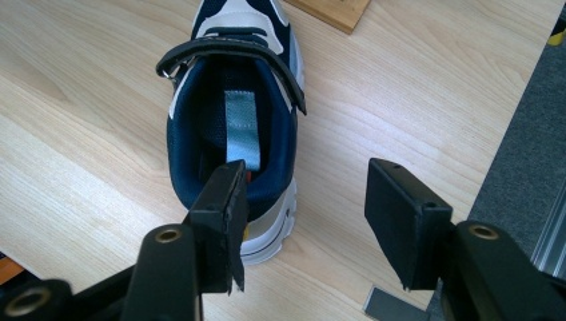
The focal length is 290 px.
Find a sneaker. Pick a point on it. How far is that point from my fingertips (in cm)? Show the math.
Where the fingertips would meet: at (305, 177), depth ≈ 11.2 cm
Sneaker: at (236, 67), depth ≈ 19.5 cm
Ahead = object depth - fingertip depth = 19.5 - 11.2 = 8.3 cm
Right of the fingertips ≈ -4.0 cm
Down from the fingertips ≈ -6.9 cm
Distance = √(ahead² + right² + down²) = √(8.3² + (-4.0)² + (-6.9)²) = 11.5 cm
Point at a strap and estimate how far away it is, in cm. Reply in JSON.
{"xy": [207, 46], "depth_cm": 15.2}
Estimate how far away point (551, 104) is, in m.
0.944
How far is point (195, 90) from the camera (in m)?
0.164
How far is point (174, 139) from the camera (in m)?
0.160
